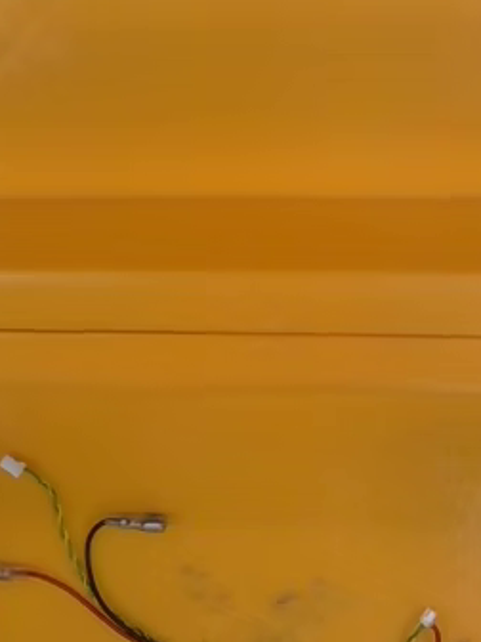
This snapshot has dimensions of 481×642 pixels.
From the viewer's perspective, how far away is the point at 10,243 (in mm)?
194

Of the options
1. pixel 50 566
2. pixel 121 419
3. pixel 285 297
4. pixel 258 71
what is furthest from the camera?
pixel 50 566

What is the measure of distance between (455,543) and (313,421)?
0.071 m

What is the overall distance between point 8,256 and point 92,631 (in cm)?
17.2

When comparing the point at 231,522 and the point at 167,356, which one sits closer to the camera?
the point at 167,356

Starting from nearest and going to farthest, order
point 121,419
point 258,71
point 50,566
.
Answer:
point 258,71
point 121,419
point 50,566

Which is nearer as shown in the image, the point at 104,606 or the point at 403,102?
the point at 403,102

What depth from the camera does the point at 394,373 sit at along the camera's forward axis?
181 millimetres

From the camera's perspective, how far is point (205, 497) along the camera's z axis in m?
0.267

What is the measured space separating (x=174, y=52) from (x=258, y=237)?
62mm

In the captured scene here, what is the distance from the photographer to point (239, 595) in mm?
281

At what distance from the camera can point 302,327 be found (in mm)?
178

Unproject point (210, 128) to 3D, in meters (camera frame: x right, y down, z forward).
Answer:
(-0.009, -0.056, 0.225)

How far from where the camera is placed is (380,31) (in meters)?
0.217

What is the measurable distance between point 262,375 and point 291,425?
3.15 inches

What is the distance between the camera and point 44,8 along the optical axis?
213 millimetres

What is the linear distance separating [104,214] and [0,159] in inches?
1.53

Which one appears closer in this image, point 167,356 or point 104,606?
point 167,356

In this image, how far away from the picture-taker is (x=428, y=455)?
0.262m

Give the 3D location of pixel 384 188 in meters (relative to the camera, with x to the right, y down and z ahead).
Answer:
(0.042, -0.039, 0.231)

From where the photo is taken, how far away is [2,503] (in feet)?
0.878

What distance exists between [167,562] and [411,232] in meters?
0.152

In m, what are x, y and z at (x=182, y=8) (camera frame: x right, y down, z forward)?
(-0.017, -0.087, 0.214)
